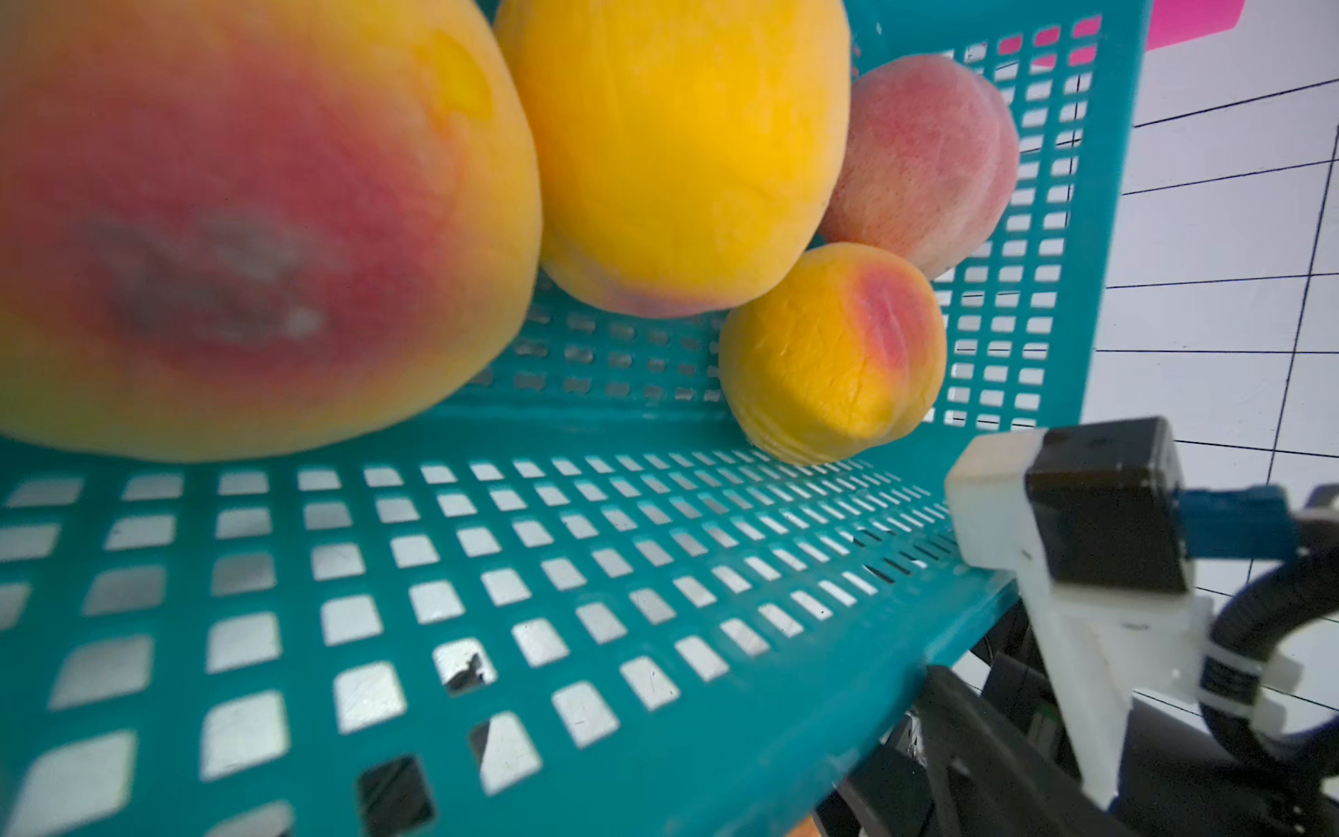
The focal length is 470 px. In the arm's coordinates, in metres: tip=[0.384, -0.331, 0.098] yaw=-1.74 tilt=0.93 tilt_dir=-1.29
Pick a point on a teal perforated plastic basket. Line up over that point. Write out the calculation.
Teal perforated plastic basket: pixel (351, 612)
Going straight down, the gripper lands at: (686, 684)
Error right in the picture: about -0.049 m
Error up in the picture: about 0.026 m
Picture right, in the arm's axes = (cos(yaw), sin(yaw)) = (cos(-1.74), sin(-1.74)) = (-0.168, -0.986)
Picture up, in the arm's axes = (-sin(yaw), cos(yaw)) = (0.986, -0.168)
Move = error right * picture right + error up * picture up = -0.049 * (-0.168, -0.986) + 0.026 * (0.986, -0.168) = (0.034, 0.044) m
New position = tip + move = (0.384, -0.331) + (0.034, 0.044) = (0.418, -0.287) m
Length of the move = sqrt(0.034^2 + 0.044^2) = 0.056 m
Already lined up (within 0.02 m)? 0.056 >= 0.02, so no
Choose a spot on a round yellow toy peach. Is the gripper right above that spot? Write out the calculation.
Round yellow toy peach: pixel (834, 350)
Going straight down, the gripper lands at: (686, 684)
Error right in the picture: about 0.067 m
Error up in the picture: about 0.064 m
Picture right, in the arm's axes = (cos(yaw), sin(yaw)) = (cos(-1.74), sin(-1.74)) = (-0.168, -0.986)
Picture up, in the arm's axes = (-sin(yaw), cos(yaw)) = (0.986, -0.168)
Move = error right * picture right + error up * picture up = 0.067 * (-0.168, -0.986) + 0.064 * (0.986, -0.168) = (0.052, -0.077) m
New position = tip + move = (0.384, -0.331) + (0.052, -0.077) = (0.436, -0.408) m
Length of the move = sqrt(0.052^2 + (-0.077)^2) = 0.093 m
Lined up (within 0.02 m)? 0.093 >= 0.02, so no
